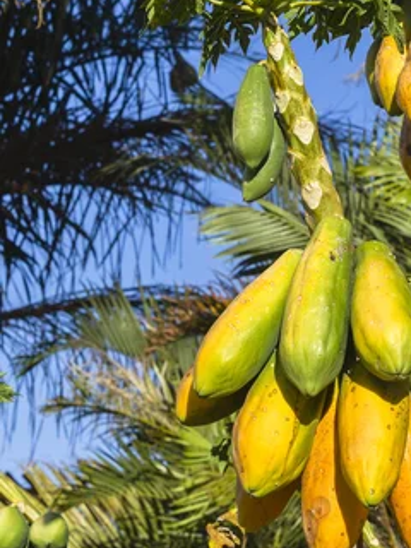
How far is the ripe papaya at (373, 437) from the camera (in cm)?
317.0
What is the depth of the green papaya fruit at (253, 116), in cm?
337.5
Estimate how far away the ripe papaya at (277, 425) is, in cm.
322.4
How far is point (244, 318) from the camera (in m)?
3.251
